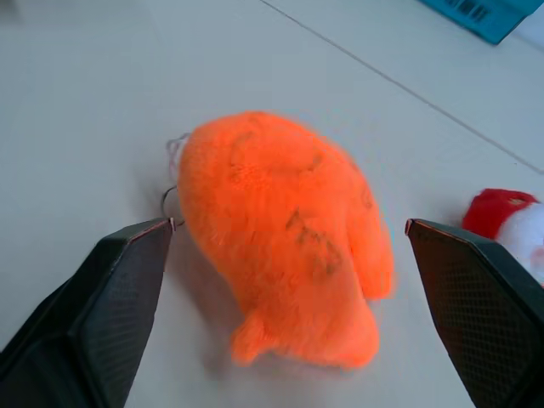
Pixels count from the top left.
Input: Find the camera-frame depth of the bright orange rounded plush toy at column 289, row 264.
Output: It's 10.6 centimetres away.
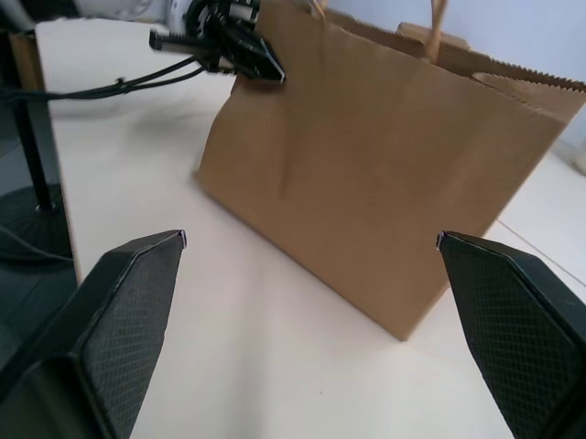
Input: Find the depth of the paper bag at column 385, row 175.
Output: It's 21.3 centimetres away.
